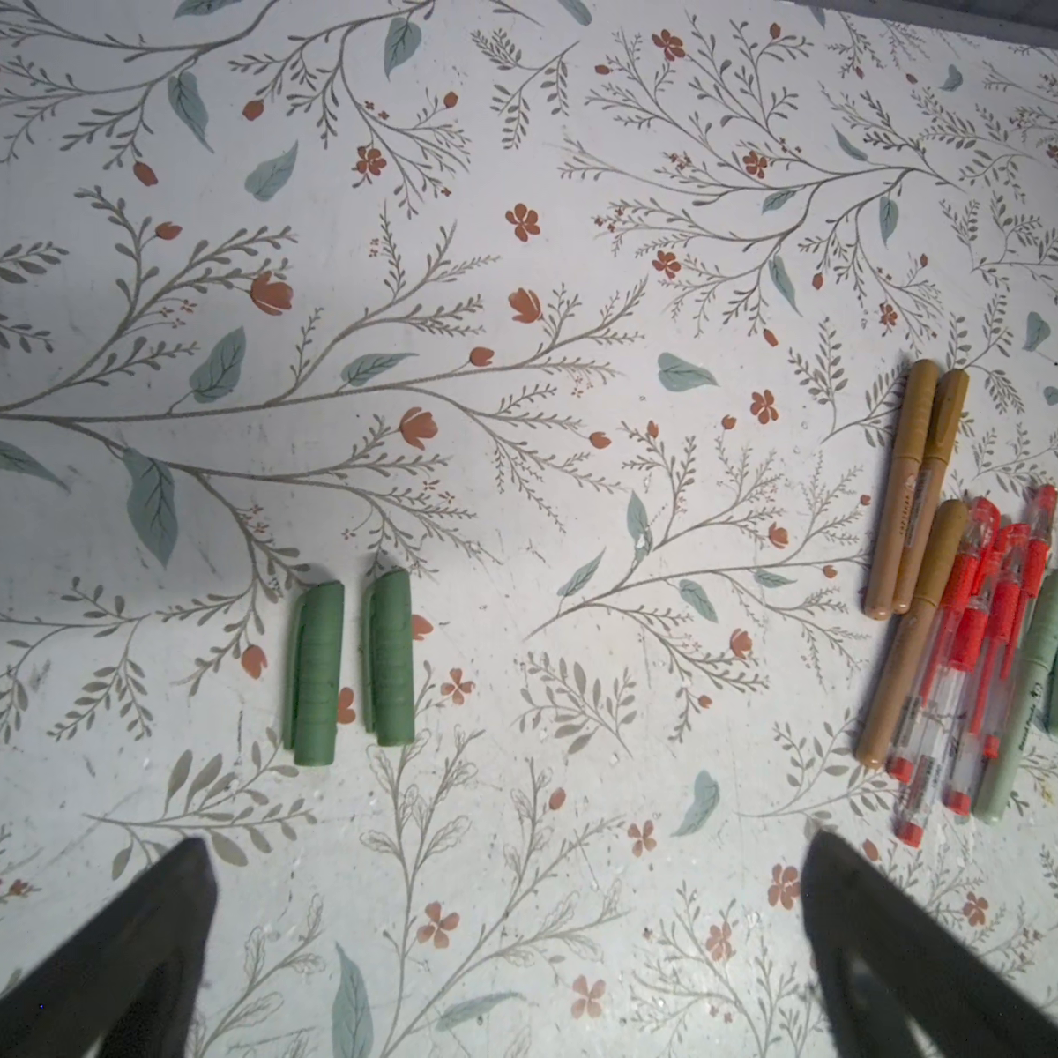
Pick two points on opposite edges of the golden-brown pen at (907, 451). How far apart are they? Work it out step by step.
Physical size ≈ 13.7 cm
Opposite edges: (874, 619), (926, 358)
Apparent size = √((926 - 874)² + (619 - 358)²) = 266 px
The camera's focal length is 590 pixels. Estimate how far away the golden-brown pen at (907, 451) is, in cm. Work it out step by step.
Depth = focal length × physical size / apparent size = 590 × 13.7 / 266 = 30.4 cm
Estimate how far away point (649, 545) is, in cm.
25.7
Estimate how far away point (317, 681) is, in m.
0.199
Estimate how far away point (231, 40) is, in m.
0.246
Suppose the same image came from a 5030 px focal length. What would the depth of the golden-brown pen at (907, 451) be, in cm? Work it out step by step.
Depth = focal length × physical size / apparent size = 5030 × 13.7 / 266 = 259.1 cm
